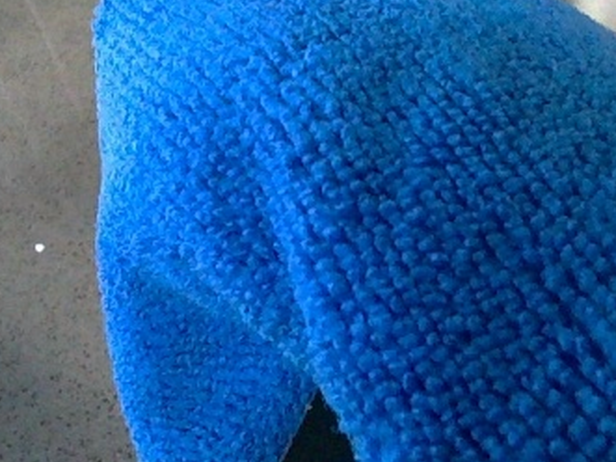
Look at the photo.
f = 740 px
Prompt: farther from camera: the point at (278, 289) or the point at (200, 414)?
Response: the point at (200, 414)

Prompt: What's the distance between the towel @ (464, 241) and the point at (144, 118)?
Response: approximately 4.0 centimetres

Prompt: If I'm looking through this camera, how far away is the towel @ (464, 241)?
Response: approximately 6.6 centimetres

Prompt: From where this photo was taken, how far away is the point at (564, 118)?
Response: approximately 7.3 centimetres

